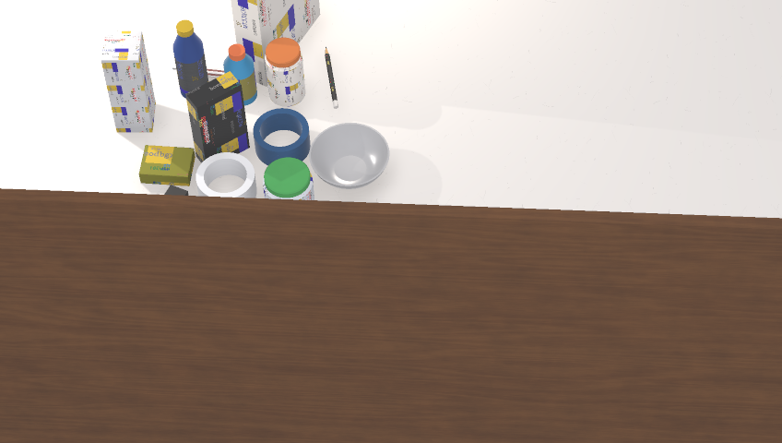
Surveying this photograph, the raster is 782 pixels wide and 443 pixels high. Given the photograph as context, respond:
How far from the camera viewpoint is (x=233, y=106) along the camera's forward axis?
341.9 cm

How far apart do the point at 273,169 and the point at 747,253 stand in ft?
2.940

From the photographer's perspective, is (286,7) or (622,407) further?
(286,7)

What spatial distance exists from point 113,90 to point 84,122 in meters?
0.141

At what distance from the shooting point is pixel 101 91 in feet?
11.869

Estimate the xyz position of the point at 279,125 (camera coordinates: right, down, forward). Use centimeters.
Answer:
(-20.1, -17.4, 354.2)

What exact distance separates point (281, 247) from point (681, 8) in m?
1.134

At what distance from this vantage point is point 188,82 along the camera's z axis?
355.9 cm

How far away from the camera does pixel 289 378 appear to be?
324.5 cm

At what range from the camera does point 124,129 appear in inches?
139.85

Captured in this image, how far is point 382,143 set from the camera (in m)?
3.484

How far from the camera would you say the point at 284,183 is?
3.363m

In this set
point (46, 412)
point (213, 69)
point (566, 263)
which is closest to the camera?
point (566, 263)

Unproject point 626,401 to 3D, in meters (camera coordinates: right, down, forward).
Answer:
(0.389, 0.297, 3.234)

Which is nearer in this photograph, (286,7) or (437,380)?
(437,380)

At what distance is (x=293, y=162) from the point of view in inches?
133.40

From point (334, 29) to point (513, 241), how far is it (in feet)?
3.085
